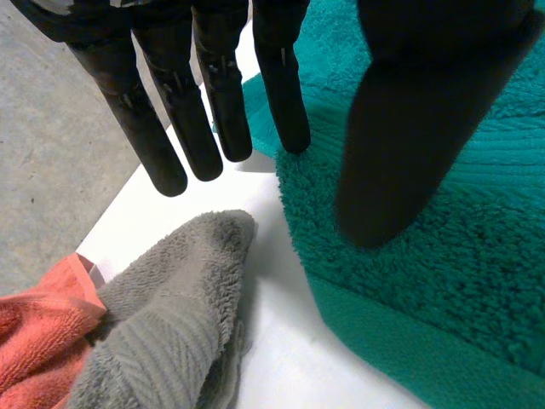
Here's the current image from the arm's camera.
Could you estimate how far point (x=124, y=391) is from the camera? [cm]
10.9 cm

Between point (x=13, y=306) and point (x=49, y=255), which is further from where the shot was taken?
Point (x=49, y=255)

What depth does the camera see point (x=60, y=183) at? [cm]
55.9 cm

